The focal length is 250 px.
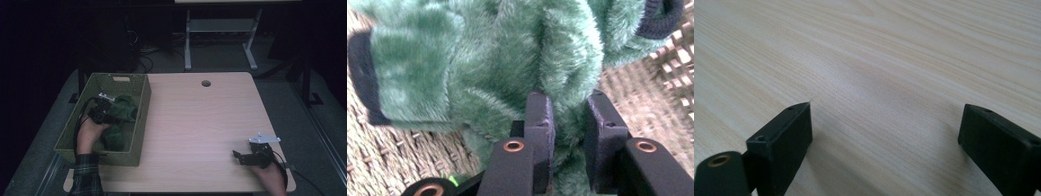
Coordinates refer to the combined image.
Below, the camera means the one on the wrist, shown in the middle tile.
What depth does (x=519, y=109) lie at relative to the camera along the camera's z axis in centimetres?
10.9

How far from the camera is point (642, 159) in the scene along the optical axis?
0.063 meters

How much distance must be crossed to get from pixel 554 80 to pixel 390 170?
0.133 m

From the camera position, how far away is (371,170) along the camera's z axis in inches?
6.57

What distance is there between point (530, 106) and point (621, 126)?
0.032 metres

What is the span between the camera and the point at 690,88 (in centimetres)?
15.2

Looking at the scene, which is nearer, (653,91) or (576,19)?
(576,19)

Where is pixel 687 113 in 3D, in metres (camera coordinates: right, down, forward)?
(0.122, 0.011, 0.167)

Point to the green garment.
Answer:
[475,42]

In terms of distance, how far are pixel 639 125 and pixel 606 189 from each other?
11.1 centimetres

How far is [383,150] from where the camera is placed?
16.8 cm

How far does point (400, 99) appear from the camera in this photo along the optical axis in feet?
0.404

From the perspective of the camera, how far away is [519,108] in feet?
0.359

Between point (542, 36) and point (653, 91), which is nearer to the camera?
point (542, 36)

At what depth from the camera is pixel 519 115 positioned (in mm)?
107

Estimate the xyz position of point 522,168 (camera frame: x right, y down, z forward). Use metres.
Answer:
(0.001, 0.018, 0.063)
